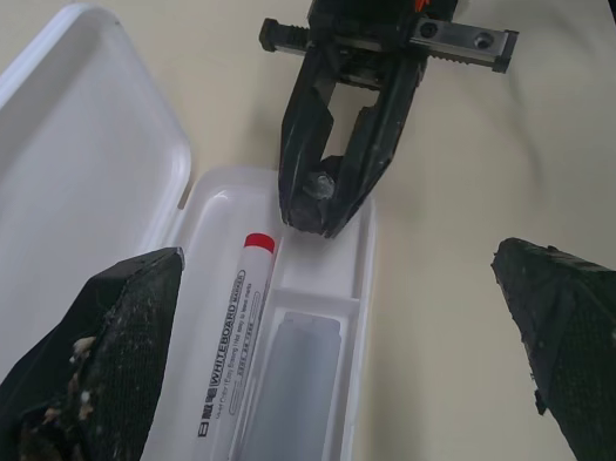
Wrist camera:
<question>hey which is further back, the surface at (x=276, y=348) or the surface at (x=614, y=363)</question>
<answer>The surface at (x=276, y=348) is further.</answer>
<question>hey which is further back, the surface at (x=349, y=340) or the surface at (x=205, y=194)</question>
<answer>The surface at (x=205, y=194) is further.</answer>
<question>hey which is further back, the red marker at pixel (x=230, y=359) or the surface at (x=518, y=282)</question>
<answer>The red marker at pixel (x=230, y=359) is further.</answer>
